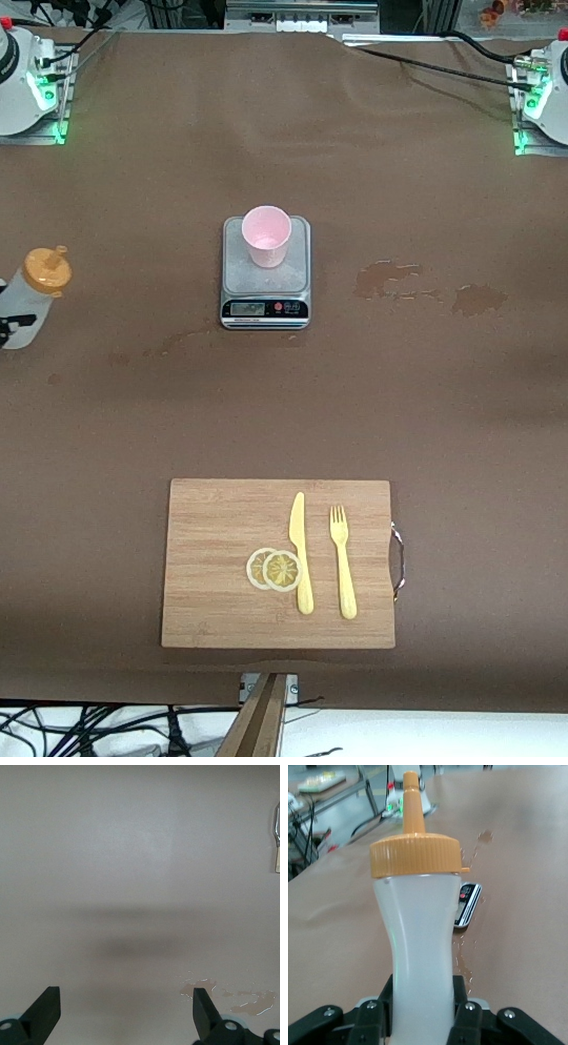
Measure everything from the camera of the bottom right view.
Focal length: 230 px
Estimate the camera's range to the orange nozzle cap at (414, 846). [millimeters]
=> 94
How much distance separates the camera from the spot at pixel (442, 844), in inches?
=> 3.9
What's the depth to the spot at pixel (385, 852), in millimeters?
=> 97
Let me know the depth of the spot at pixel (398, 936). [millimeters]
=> 101
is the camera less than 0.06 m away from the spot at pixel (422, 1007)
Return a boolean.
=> False
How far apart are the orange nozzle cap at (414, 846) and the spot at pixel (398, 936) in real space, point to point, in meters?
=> 0.039
